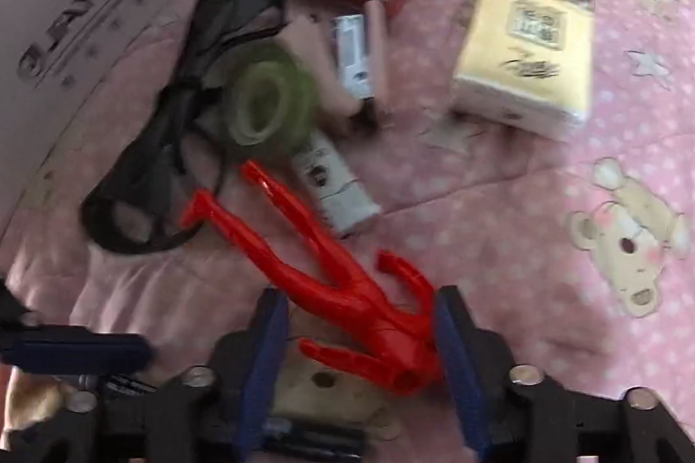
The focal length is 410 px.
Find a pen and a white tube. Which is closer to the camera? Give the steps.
Pen: at (315, 443), depth ≈ 11.3 cm
White tube: at (333, 182), depth ≈ 14.8 cm
Compare the depths: 11.3 < 14.8
Closer to the camera: pen
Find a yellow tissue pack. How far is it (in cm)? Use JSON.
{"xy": [528, 54], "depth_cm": 14.3}
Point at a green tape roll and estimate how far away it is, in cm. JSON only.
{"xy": [267, 93], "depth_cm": 15.3}
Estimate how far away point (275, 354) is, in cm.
9.8
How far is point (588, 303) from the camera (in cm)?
12.8
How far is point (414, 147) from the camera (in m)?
0.157
